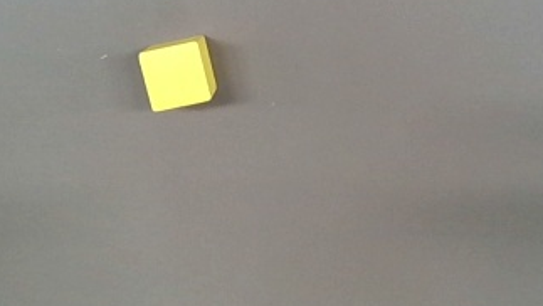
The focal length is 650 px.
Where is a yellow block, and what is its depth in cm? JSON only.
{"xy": [179, 74], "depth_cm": 52.6}
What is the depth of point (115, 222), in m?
0.608
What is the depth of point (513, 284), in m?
0.614
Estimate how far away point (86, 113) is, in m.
0.585
